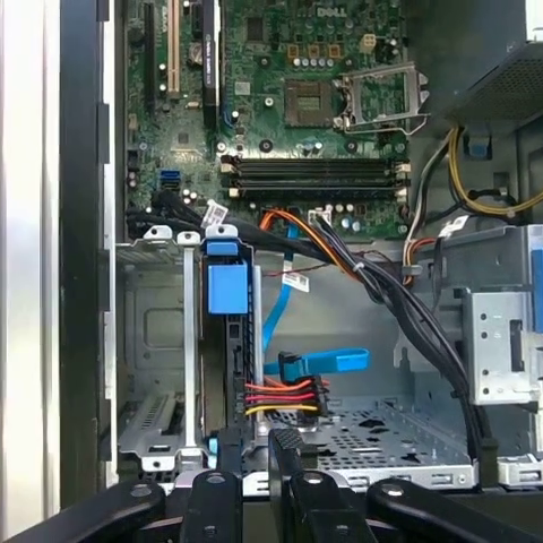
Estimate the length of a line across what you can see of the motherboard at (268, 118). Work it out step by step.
Physical span ≈ 24.2 cm
Opposite edges: (128, 116), (415, 121)
Apparent span = √((415 − 128)² + (121 − 116)²) = 287 px
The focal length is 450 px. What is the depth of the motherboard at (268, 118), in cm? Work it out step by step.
Depth = focal length × physical span / apparent span = 450 × 24.2 / 287 = 37.9 cm
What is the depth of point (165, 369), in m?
0.391
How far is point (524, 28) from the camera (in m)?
0.255
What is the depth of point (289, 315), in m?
0.402
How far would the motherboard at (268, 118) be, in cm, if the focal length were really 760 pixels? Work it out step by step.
Depth = focal length × physical span / apparent span = 760 × 24.2 / 287 = 64.1 cm
